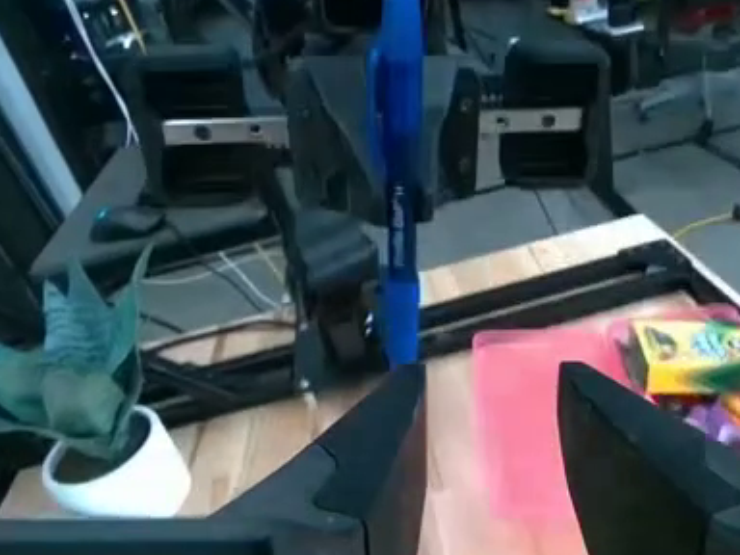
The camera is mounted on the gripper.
In the wrist view, the vertical jog that puts the tool tip in line with the potted green plant is 17.1 centimeters down.
The potted green plant is positioned to the gripper's left.
The camera depth at the potted green plant is 44.1 centimeters.
